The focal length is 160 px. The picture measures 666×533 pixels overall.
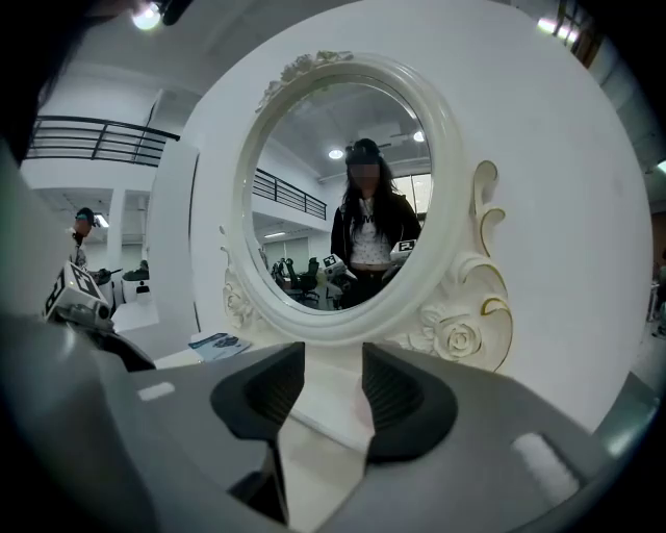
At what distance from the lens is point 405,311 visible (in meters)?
0.191

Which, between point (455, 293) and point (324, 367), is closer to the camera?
point (455, 293)

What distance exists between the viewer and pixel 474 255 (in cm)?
15.3

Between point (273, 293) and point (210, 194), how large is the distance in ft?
2.058

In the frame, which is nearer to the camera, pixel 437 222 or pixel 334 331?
pixel 437 222

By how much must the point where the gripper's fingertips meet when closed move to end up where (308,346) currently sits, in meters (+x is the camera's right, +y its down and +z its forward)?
(-0.040, 0.105, 0.178)

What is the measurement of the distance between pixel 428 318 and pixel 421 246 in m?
0.096

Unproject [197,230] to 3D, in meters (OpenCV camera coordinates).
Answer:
(-0.758, -0.193, 0.708)

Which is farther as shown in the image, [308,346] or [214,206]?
[214,206]

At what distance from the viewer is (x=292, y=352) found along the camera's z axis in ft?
0.285

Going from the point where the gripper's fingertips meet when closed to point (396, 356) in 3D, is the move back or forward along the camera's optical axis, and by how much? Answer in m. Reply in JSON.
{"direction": "back", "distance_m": 0.033}

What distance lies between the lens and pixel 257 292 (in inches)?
13.33

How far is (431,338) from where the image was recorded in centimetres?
18.4

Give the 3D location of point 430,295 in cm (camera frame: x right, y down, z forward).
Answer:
(12.6, 3.9, 18.3)

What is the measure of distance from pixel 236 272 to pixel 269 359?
37.1 cm

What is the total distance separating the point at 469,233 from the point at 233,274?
1.649 ft

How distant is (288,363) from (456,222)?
0.218 m

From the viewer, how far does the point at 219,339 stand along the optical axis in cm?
34.8

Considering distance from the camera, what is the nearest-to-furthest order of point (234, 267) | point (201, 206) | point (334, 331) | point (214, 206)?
point (334, 331), point (234, 267), point (214, 206), point (201, 206)

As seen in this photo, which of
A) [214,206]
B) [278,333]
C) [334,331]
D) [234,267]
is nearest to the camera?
[334,331]

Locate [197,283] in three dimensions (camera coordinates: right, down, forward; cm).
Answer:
(-79.1, 10.9, 74.7)

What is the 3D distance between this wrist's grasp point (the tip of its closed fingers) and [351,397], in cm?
17.2

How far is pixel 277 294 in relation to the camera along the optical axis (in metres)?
0.353

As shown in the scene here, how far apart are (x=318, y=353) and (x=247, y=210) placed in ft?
1.345

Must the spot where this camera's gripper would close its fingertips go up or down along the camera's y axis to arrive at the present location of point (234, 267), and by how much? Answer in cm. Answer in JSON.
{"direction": "up", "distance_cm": 4.8}

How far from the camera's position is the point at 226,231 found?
38.9 centimetres

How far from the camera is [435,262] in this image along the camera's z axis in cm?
17.1
